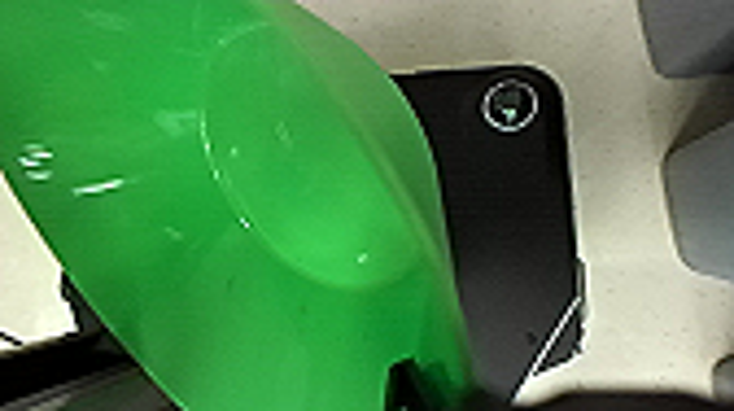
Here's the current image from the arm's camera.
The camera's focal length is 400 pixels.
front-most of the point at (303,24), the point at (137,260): point at (303,24)
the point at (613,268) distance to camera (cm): 64.6
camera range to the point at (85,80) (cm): 18.0
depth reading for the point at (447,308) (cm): 10.8
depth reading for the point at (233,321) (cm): 20.1
